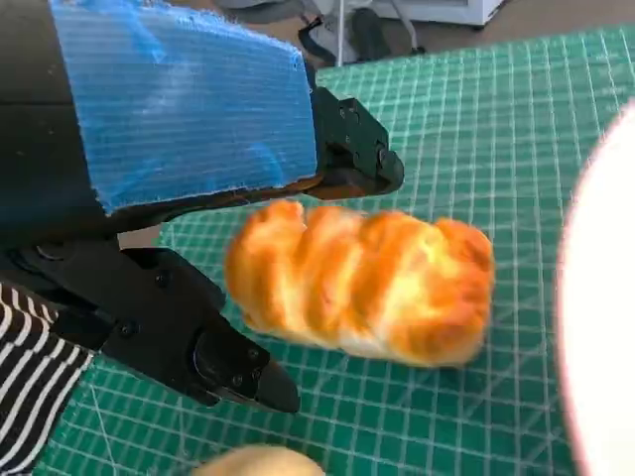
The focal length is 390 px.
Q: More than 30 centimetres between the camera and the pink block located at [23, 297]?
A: Pink block not visible.
Q: how far away is point [452, 423] from the camera in this shot
(Unit: cm) Just the number.
A: 14.5
Q: Point to a bun, then give the depth in cm.
A: [257, 460], 13.2 centimetres
Q: Estimate how far point [423, 333] lies from point [518, 425] in the physical scene. (Unit: cm) Just the number.
A: 5.4
